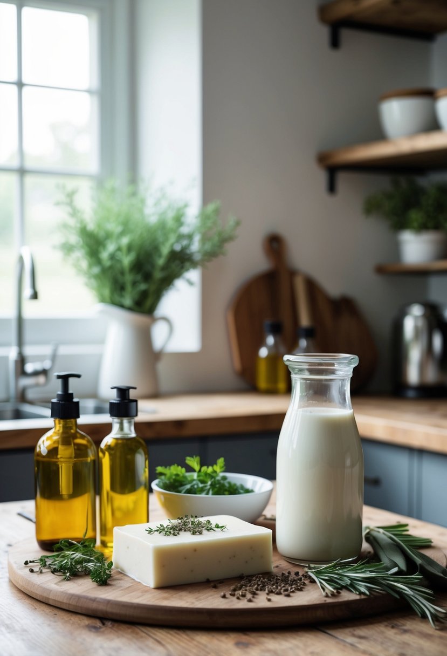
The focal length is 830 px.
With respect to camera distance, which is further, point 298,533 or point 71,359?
point 71,359

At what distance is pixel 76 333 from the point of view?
279cm

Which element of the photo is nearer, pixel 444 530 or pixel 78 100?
pixel 444 530

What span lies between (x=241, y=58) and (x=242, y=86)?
9 cm

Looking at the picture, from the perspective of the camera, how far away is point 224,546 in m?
0.90

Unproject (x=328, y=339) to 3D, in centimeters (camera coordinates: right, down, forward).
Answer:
(37, 4, 293)

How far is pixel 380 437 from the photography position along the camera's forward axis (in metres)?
2.18

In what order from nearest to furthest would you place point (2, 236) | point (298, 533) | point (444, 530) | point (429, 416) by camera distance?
point (298, 533)
point (444, 530)
point (429, 416)
point (2, 236)

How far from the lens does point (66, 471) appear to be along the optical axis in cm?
102

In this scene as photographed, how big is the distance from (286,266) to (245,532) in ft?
6.59

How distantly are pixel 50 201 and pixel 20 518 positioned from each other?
1720 millimetres

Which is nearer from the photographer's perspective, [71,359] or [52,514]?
[52,514]

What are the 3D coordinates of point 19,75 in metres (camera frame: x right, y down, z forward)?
(-0.67, -0.83, 2.72)

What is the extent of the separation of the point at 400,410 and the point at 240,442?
0.51 meters

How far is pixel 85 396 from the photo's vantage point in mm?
2643

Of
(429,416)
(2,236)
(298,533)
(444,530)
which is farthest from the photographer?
(2,236)

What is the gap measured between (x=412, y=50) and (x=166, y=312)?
139 cm

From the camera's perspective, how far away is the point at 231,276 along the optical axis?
2795 millimetres

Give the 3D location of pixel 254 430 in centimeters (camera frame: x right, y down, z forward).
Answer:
(8, 28, 223)

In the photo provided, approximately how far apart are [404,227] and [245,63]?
31.5 inches

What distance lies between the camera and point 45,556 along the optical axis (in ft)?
3.18

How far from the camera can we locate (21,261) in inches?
96.0

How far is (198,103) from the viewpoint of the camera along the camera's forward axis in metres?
2.72
